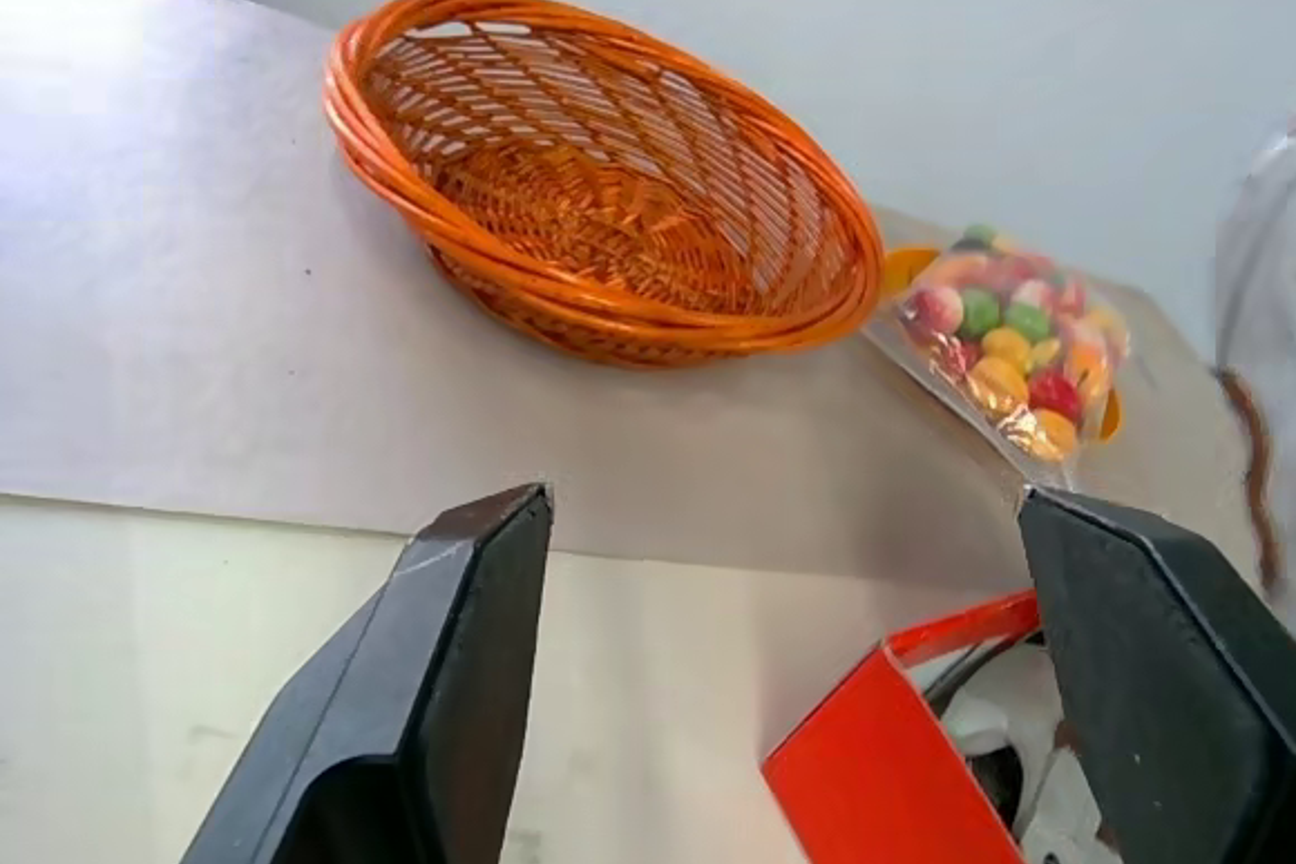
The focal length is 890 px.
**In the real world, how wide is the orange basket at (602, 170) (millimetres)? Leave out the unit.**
221

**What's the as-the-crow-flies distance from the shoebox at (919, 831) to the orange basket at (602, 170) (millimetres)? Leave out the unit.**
327

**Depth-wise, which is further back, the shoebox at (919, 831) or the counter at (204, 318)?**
counter

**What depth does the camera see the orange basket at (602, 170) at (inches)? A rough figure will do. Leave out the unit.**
17

